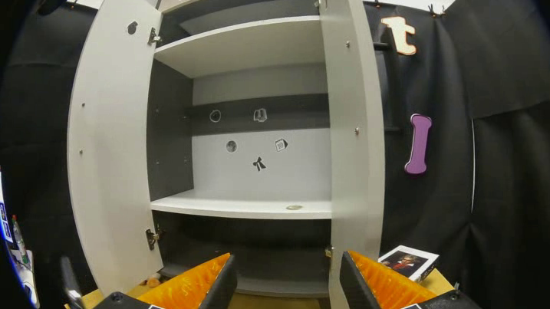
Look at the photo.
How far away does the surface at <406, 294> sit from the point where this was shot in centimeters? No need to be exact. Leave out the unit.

8

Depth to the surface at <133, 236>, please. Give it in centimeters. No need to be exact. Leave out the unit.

51

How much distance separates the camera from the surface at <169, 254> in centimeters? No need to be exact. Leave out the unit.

65

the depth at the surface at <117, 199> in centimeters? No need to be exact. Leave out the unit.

49

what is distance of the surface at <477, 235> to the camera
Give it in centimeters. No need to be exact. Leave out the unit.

95

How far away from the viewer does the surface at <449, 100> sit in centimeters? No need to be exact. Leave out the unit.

101

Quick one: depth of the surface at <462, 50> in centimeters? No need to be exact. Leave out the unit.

101

